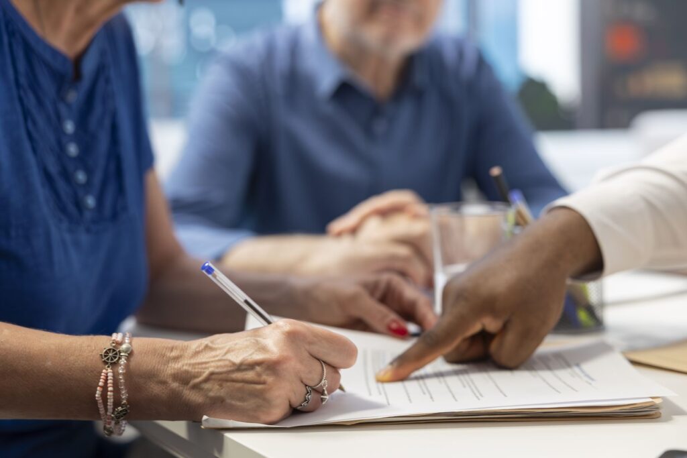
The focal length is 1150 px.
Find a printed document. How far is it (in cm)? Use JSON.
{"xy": [482, 387], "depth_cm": 70.5}
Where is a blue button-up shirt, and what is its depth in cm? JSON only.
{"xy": [339, 138], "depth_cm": 134.2}
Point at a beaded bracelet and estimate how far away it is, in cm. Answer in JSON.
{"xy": [108, 377], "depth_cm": 66.5}
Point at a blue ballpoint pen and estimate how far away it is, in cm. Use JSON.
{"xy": [240, 296], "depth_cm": 69.2}
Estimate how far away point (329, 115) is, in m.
1.341
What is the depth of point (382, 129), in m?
1.341
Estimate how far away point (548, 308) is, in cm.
73.6
